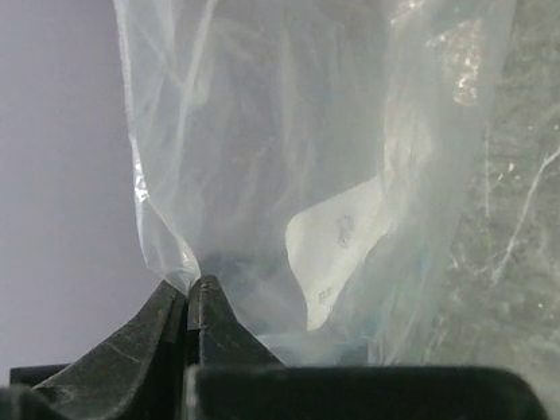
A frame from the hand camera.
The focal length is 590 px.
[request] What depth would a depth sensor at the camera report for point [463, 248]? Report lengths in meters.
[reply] 0.512
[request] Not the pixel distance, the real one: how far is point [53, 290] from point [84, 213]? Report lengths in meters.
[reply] 0.099
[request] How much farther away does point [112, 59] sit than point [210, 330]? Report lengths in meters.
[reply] 0.538
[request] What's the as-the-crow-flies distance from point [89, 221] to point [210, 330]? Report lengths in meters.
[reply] 0.604
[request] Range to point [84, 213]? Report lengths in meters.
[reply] 0.659
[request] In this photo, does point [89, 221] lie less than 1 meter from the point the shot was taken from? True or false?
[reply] True
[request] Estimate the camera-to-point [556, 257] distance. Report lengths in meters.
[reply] 0.420
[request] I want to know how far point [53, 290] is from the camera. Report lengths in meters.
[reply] 0.663
